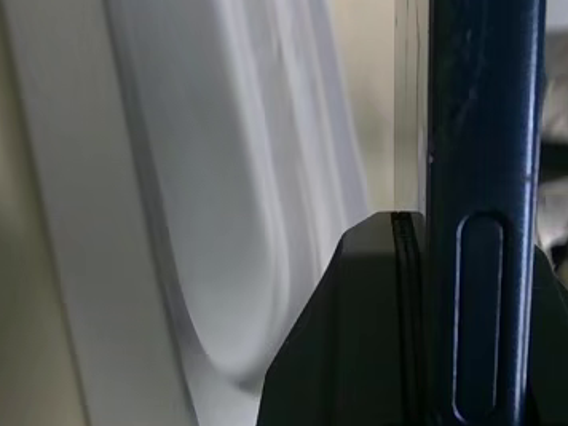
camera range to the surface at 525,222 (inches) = 2
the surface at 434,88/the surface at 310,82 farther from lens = surface at 310,82
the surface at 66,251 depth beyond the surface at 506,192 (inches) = 3
